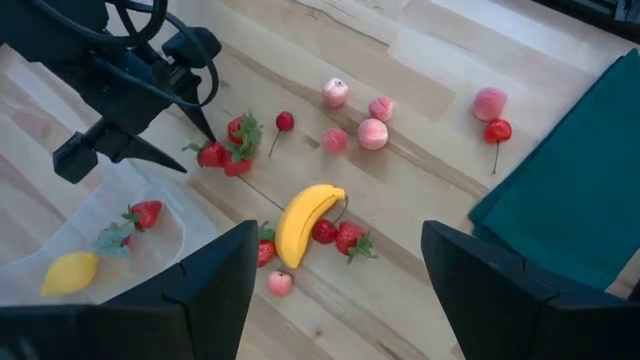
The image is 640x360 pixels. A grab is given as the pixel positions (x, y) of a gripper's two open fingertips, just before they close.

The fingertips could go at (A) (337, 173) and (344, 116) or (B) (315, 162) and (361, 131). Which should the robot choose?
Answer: A

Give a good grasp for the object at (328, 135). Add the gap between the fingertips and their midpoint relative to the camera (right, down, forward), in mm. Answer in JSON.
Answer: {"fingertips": [[330, 162], [342, 125]], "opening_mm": 45, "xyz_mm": [19, -40, 368]}

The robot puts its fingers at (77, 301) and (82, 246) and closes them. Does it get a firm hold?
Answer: Yes

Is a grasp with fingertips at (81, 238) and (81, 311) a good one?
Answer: Yes

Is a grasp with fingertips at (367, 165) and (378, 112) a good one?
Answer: Yes

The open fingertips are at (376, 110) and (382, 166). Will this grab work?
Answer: Yes

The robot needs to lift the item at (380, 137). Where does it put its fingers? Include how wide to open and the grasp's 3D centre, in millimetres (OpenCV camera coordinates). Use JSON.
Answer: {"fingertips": [[349, 140], [396, 136]], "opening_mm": 51, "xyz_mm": [59, -45, 360]}

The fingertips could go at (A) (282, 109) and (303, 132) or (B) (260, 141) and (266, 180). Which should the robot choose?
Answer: A

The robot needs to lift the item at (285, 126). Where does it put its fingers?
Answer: [[272, 135], [301, 114]]

